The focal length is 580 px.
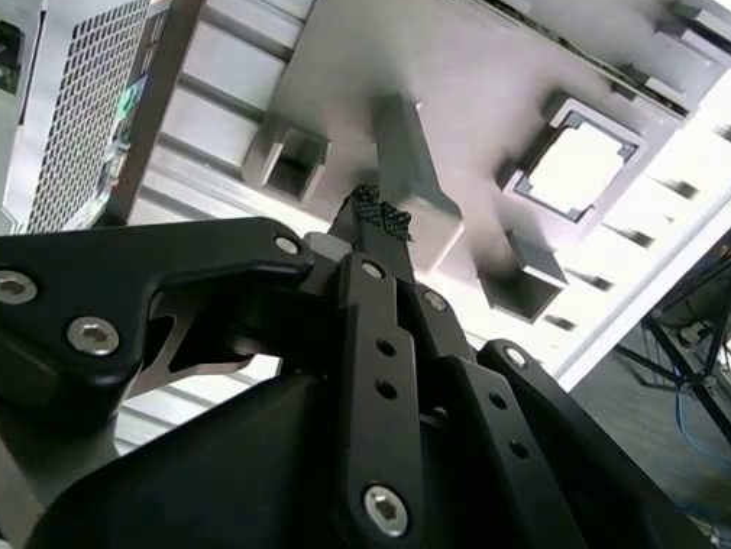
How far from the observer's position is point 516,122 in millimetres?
340

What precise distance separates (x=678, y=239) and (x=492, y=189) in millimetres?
135

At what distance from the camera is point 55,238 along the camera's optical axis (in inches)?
3.24

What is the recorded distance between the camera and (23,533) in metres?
0.063

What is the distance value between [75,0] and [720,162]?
0.364 meters

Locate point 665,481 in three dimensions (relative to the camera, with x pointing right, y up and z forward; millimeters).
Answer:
(902, -625, 1794)

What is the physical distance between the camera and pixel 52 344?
0.218 feet

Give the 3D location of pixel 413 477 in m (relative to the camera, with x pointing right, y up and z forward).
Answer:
(0.006, -0.025, 0.071)

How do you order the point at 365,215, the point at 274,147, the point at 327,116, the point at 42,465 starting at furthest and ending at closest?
the point at 327,116, the point at 274,147, the point at 365,215, the point at 42,465

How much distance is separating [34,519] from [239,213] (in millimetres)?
323

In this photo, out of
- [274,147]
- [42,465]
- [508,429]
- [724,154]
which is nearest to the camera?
[42,465]

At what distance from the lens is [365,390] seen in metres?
0.081

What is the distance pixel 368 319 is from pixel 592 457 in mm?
45

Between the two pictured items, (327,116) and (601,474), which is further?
(327,116)

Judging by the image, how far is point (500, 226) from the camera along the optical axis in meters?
0.377

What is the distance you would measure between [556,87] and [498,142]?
0.043 meters

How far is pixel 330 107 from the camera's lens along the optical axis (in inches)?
13.09

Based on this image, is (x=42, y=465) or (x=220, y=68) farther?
(x=220, y=68)

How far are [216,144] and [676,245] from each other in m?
0.309

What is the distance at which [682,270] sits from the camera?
0.406 metres

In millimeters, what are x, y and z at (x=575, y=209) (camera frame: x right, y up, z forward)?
(126, 40, 356)

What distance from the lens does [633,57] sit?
0.321m

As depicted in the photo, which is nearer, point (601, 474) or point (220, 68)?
point (601, 474)
